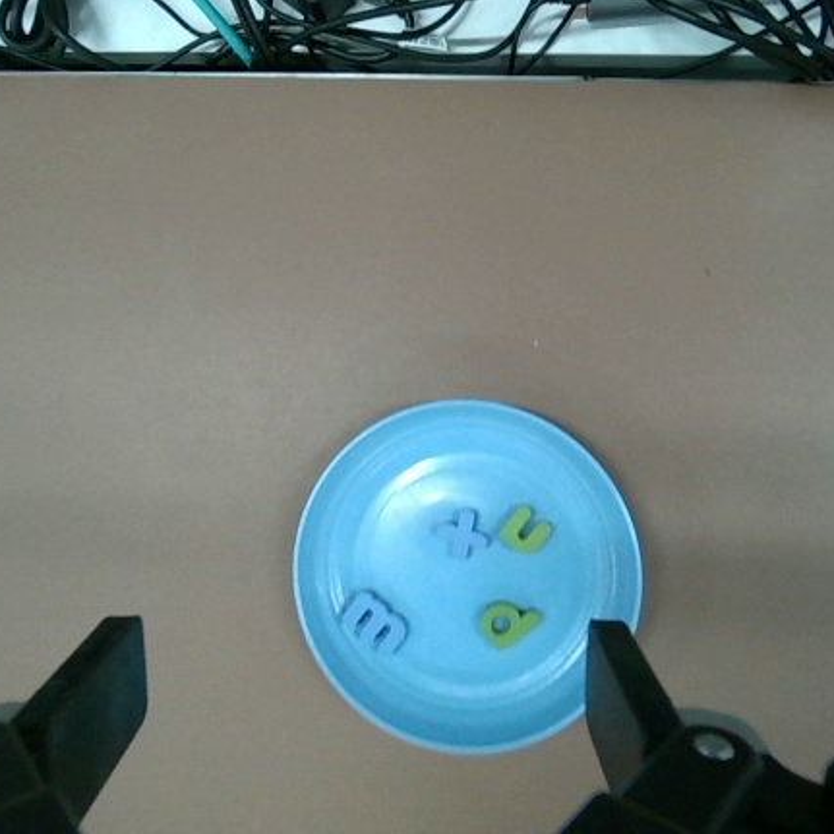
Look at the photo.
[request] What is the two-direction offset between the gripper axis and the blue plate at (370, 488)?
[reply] Left 1.5 cm and down 3.0 cm
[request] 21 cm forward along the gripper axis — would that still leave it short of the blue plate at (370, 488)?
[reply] Yes
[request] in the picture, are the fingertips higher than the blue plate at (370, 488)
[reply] No
